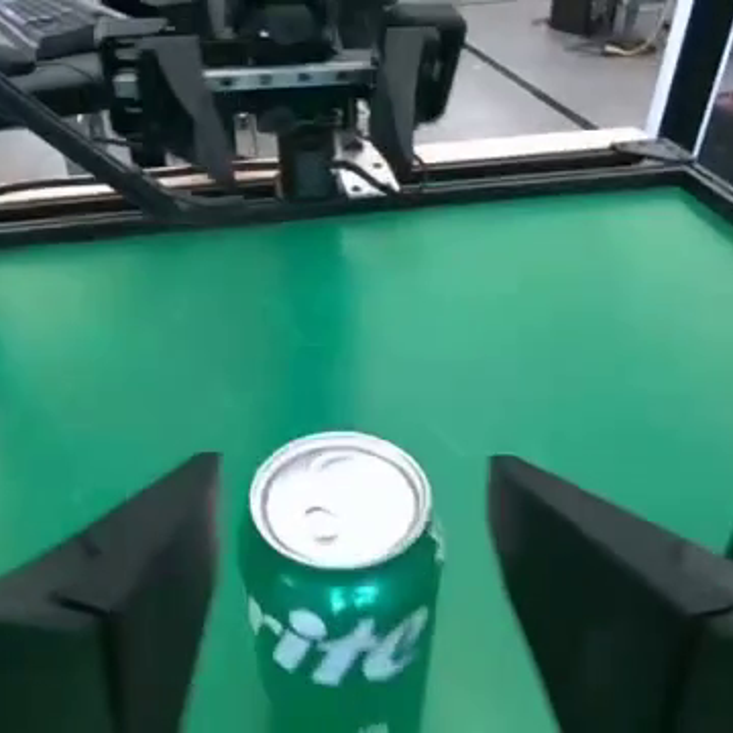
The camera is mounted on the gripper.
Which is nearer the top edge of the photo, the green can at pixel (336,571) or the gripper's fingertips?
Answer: The gripper's fingertips.
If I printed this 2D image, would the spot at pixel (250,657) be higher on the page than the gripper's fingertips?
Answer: No.
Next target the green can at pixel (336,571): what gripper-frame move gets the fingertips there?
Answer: Left by 0mm, down by 56mm, forward by 48mm.
